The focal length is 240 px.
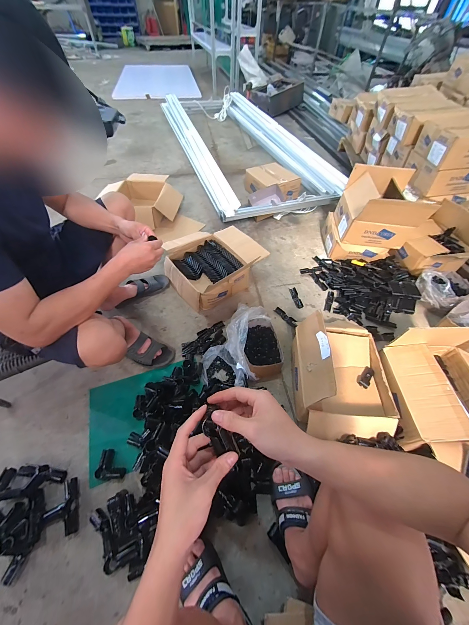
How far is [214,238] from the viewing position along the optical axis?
4.056 ft

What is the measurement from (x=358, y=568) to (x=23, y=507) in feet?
2.822

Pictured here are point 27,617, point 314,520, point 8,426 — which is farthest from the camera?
point 8,426

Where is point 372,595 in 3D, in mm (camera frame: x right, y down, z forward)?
(192, 394, 330)

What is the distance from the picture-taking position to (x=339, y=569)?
1.199 ft

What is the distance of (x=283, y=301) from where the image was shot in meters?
1.157

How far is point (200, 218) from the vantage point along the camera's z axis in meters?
1.577

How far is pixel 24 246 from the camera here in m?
0.562

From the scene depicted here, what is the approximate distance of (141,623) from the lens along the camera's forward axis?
23.9 centimetres

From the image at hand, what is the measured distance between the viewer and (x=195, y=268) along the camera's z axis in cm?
114.7

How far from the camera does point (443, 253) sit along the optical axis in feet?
3.984

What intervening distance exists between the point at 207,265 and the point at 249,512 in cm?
94.9

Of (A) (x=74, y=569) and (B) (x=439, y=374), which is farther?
(B) (x=439, y=374)

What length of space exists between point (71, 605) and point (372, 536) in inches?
29.46

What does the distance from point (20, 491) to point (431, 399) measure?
4.076 feet

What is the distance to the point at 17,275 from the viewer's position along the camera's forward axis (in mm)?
526

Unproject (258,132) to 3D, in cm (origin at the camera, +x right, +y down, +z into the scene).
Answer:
(23.4, -171.6, 226.9)

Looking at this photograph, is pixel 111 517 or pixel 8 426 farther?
pixel 8 426

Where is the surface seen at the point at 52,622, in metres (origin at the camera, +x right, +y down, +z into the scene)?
(-0.428, 0.729, 0.558)

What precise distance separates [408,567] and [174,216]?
1624mm

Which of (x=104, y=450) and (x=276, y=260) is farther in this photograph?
(x=276, y=260)

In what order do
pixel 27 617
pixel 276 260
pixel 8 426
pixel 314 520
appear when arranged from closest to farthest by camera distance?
pixel 314 520 → pixel 27 617 → pixel 8 426 → pixel 276 260

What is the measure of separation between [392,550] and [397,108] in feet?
6.477
